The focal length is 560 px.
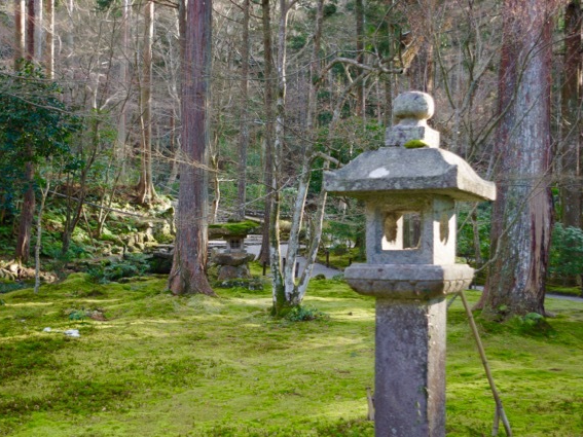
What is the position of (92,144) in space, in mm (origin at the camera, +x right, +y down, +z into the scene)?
(-4719, -1752, 13390)

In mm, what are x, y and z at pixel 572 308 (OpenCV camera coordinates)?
(5043, 1625, 10108)

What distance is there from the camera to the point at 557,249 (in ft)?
41.2

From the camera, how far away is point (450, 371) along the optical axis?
5.61 meters

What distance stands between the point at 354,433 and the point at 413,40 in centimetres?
596

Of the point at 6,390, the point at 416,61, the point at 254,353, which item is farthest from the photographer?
the point at 416,61

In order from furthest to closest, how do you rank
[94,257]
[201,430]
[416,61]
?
1. [94,257]
2. [416,61]
3. [201,430]

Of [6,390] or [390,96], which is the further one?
[390,96]

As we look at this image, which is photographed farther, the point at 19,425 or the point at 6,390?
the point at 6,390

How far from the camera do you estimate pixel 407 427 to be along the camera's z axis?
10.1 ft

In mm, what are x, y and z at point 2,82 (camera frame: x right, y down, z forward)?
(-4137, -1944, 8113)

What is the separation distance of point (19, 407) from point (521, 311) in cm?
620

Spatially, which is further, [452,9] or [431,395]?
[452,9]

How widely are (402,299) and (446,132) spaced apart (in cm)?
543

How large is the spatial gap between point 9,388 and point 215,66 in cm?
810

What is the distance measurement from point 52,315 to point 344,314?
4610 mm

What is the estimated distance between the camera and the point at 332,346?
7.11 metres

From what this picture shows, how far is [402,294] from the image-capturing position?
3.00m

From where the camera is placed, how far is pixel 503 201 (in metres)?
8.10

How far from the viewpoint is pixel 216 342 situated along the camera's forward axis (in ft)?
24.3

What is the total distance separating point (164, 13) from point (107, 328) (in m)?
17.5

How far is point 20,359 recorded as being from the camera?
6.14 m

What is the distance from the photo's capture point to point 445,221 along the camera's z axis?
3229mm
